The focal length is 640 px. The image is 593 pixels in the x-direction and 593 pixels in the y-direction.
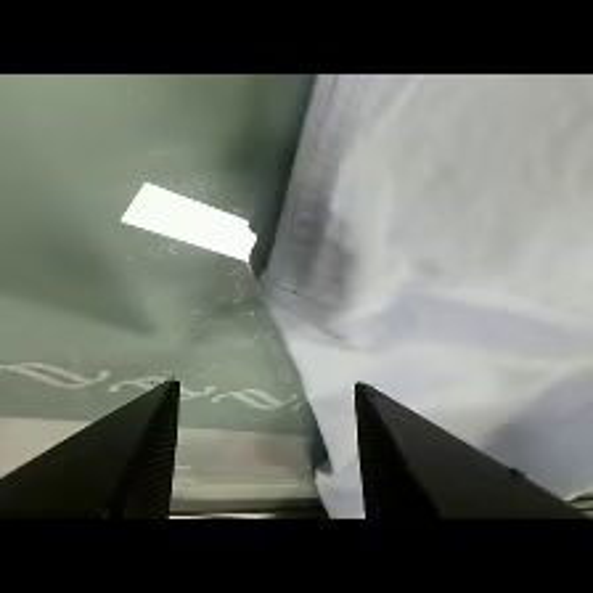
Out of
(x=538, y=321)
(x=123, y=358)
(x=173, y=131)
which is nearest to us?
(x=173, y=131)

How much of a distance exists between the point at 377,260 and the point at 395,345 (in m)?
0.052

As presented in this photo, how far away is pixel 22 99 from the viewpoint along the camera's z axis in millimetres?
120

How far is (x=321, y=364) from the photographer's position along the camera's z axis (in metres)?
0.226

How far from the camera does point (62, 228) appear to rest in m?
0.145

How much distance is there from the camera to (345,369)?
0.234 m

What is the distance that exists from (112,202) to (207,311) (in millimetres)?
50

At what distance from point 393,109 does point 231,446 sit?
149 millimetres

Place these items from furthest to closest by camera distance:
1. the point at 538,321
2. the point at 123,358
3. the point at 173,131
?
the point at 538,321
the point at 123,358
the point at 173,131

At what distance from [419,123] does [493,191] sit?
4.3 cm

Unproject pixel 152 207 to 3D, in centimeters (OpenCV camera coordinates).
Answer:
(-2.9, -2.3, 14.9)

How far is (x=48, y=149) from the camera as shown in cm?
12.9

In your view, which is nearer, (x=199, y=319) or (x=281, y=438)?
(x=199, y=319)

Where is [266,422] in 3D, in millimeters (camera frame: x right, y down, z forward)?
(-4, 44, 244)

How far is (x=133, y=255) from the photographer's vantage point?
15.8 centimetres

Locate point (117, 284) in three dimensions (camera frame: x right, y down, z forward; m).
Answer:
(-0.041, -0.006, 0.163)

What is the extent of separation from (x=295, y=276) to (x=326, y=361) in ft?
0.169

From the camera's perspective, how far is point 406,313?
220 millimetres

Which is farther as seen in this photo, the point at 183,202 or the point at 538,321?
the point at 538,321

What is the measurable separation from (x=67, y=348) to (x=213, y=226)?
5.5cm

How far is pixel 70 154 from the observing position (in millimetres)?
131

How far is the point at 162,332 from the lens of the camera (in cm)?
18.4

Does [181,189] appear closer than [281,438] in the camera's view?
Yes
